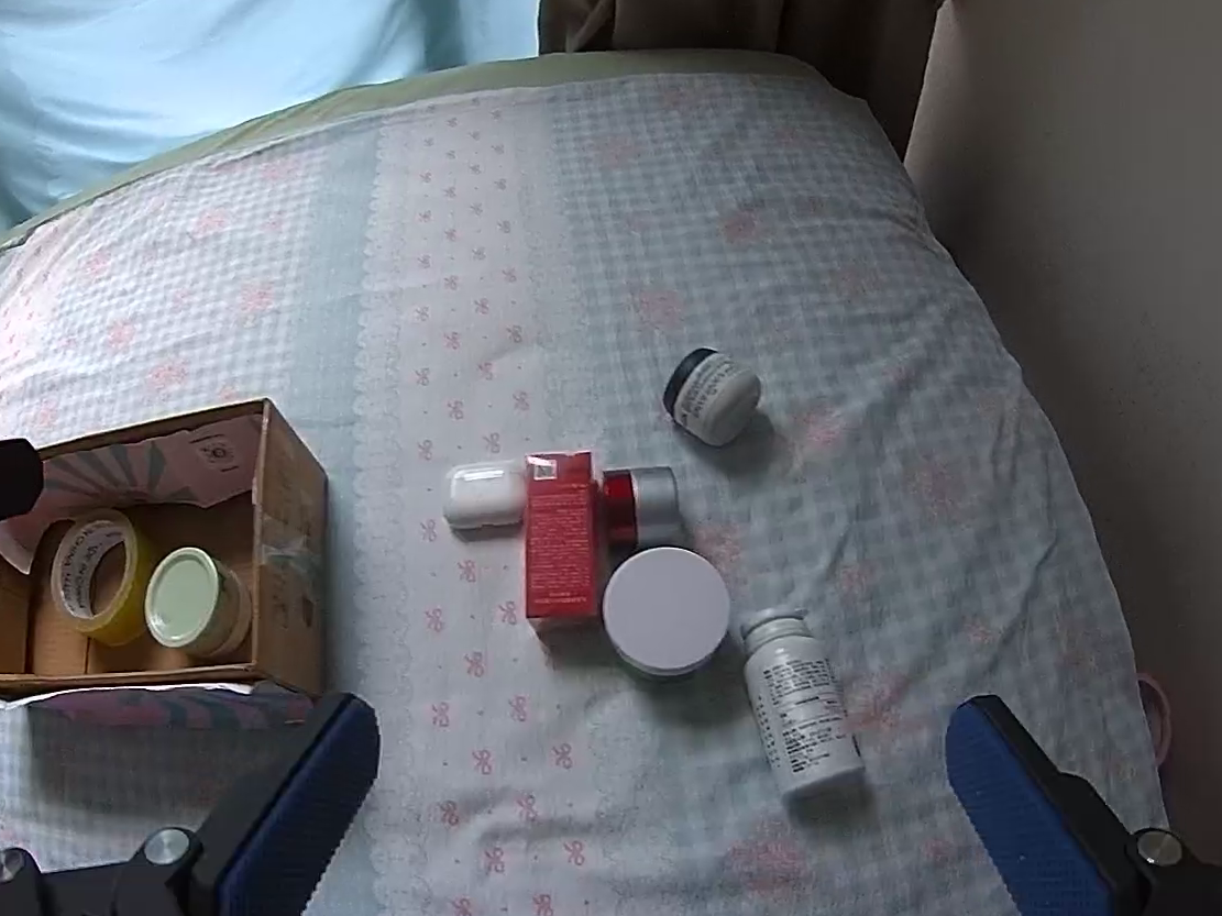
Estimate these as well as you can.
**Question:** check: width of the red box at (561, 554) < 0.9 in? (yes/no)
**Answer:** no

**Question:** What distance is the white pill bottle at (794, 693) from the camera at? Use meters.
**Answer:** I'd say 0.350 m.

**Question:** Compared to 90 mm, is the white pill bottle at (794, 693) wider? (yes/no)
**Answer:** no

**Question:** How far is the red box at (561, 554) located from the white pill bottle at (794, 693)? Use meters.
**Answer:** They're about 0.154 m apart.

